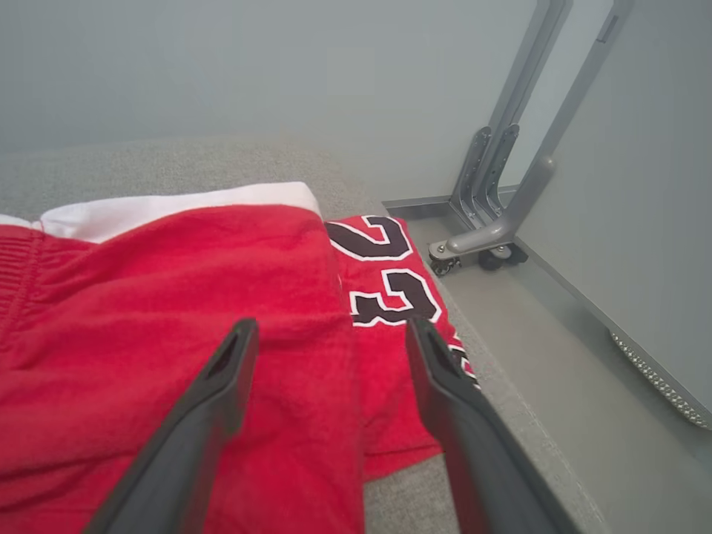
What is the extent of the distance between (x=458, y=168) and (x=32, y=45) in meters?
0.769

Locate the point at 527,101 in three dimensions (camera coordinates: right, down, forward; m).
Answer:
(0.335, -0.325, 0.767)

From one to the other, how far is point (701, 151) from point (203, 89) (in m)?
0.684

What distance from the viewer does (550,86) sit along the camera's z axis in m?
0.739

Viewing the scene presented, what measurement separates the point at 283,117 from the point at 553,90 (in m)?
0.513

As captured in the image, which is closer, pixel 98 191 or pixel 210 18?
pixel 98 191

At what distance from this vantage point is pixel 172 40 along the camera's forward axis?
50.1 centimetres

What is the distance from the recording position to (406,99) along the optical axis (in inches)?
27.33

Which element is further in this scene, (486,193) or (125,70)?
(486,193)

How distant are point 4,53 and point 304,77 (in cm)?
40.3

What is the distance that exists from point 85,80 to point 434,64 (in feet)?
1.792

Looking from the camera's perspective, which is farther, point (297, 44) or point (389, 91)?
point (389, 91)

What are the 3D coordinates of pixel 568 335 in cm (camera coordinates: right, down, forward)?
(39.3, 12.8, 69.9)

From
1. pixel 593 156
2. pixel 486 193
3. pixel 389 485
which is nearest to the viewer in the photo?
pixel 389 485

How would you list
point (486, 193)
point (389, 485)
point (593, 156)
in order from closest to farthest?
point (389, 485) < point (593, 156) < point (486, 193)

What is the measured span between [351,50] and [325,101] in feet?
0.282

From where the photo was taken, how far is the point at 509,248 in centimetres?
82.5

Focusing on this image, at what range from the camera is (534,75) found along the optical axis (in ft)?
2.392

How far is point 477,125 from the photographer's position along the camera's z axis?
2.605ft

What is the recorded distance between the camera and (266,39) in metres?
0.546

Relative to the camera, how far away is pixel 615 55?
570mm

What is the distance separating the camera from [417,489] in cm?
15.5

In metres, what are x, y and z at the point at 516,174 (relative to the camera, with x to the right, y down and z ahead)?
(0.374, -0.216, 0.906)
